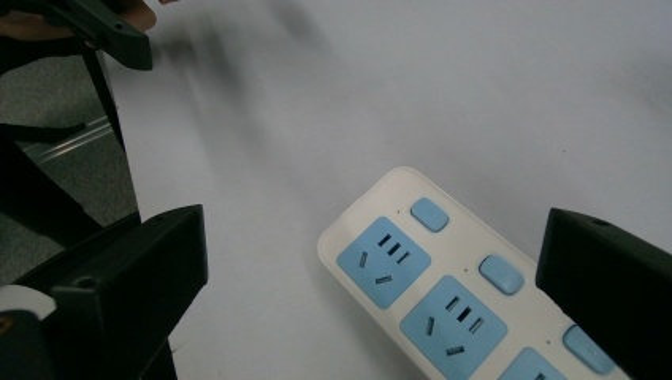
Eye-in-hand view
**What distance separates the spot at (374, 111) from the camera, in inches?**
About 9.6 in

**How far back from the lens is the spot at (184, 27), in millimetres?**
About 321 mm

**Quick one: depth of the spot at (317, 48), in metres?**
About 0.280 m

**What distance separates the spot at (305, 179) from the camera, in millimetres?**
About 229 mm

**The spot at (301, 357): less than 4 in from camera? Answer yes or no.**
No

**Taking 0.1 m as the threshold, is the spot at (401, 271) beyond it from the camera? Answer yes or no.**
Yes

